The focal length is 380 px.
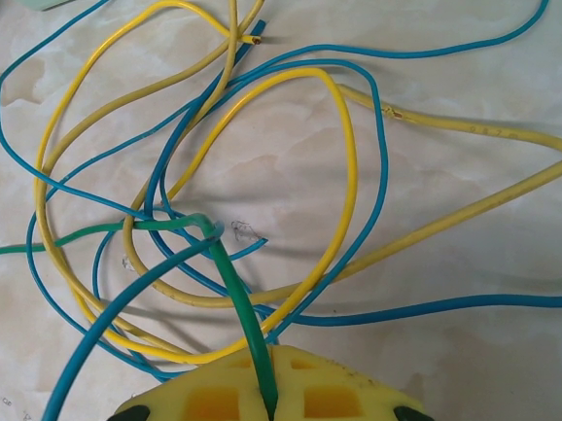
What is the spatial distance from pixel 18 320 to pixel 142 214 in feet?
0.272

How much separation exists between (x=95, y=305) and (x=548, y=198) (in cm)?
16.4

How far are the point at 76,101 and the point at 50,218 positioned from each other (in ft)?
0.190

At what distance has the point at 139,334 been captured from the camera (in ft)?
0.472

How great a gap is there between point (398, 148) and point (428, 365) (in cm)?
6.9

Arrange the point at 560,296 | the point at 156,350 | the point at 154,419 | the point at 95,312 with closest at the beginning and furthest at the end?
the point at 154,419 < the point at 560,296 < the point at 156,350 < the point at 95,312

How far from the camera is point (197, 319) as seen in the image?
0.140 meters

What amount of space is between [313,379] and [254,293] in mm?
62

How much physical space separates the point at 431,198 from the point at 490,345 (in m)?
0.047

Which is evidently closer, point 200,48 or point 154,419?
point 154,419

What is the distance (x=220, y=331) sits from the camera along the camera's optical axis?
0.137 metres

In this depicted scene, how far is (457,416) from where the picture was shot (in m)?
0.109

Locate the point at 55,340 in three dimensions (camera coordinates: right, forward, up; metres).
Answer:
(-0.096, 0.159, -0.056)

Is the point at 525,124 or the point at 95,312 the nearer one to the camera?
the point at 525,124

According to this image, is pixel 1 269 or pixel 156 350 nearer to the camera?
pixel 156 350

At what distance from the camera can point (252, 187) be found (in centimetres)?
14.4

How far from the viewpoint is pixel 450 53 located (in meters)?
0.131

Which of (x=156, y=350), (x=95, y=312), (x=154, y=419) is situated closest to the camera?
(x=154, y=419)

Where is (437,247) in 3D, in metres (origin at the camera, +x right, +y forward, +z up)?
(0.049, 0.120, -0.012)

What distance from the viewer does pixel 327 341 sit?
12.4 cm

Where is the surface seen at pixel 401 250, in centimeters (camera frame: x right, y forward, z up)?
(3.8, 12.3, -1.3)

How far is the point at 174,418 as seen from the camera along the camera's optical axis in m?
0.060

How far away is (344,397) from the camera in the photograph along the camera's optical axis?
0.070 metres
